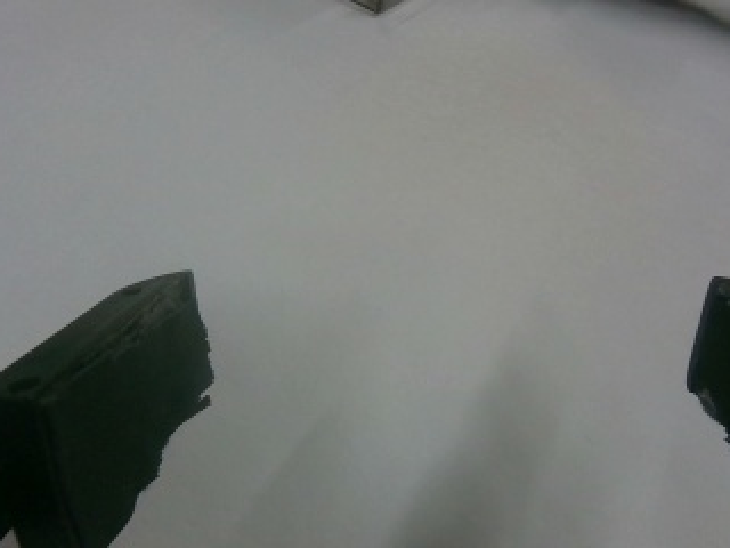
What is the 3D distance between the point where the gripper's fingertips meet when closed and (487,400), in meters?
0.048

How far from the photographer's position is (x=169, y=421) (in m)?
0.079

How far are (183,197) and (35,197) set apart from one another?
0.046 m

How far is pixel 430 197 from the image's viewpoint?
7.70 inches

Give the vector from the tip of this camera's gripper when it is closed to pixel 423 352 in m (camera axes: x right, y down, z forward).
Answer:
(0.001, 0.017, 0.040)

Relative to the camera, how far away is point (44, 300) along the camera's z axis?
148mm

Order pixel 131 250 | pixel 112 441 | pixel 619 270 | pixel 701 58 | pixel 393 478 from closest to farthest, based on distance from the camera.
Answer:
pixel 112 441
pixel 393 478
pixel 131 250
pixel 619 270
pixel 701 58

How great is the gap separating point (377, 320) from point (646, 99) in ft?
0.737

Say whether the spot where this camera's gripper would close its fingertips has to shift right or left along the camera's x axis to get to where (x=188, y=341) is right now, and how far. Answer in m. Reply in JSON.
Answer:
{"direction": "left", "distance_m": 0.046}

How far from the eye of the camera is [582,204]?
20.6 centimetres

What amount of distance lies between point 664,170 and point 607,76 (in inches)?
3.22

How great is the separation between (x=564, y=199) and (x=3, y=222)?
20.4 centimetres

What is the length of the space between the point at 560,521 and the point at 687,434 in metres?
0.055

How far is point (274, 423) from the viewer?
0.438 ft

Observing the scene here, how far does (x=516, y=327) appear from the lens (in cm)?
16.2

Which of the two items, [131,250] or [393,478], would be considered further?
[131,250]

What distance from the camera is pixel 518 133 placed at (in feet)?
0.759

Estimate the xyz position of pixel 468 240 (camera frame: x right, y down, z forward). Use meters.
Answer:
(0.039, -0.012, 0.184)

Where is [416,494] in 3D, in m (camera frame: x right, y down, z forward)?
(0.013, 0.057, 0.127)

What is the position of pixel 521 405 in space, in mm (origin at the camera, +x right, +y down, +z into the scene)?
(47, 39, 145)

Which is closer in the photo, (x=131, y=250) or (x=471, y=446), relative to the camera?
(x=471, y=446)

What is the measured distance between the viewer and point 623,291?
179mm

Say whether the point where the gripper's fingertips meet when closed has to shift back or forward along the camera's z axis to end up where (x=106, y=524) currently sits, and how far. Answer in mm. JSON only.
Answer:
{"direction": "back", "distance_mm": 47}

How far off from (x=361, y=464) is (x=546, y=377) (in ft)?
0.212

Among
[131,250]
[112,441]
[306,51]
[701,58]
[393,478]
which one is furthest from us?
[701,58]

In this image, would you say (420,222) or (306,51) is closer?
(420,222)

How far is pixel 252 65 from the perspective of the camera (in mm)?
235
